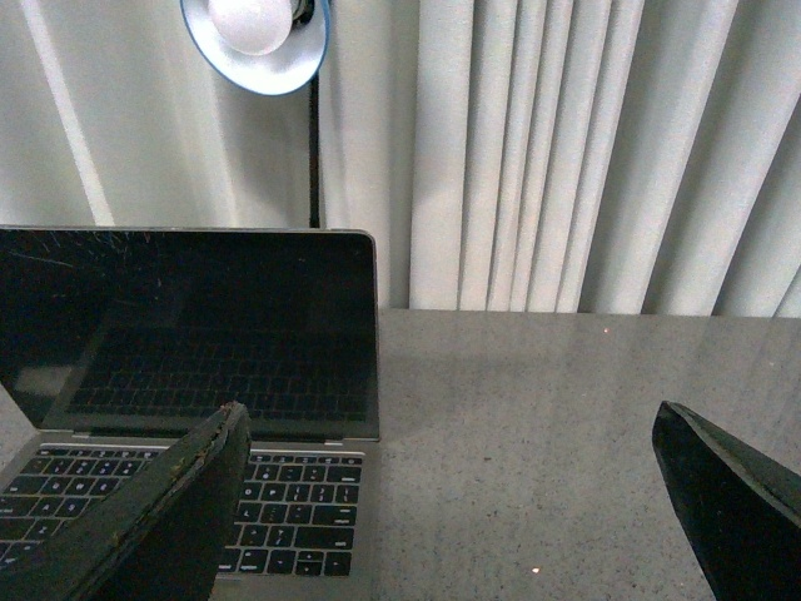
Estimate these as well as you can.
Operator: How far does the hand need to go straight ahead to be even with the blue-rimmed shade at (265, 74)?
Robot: The blue-rimmed shade at (265, 74) is 0.362 m ahead.
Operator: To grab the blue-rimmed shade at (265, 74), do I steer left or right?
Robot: My answer: left.
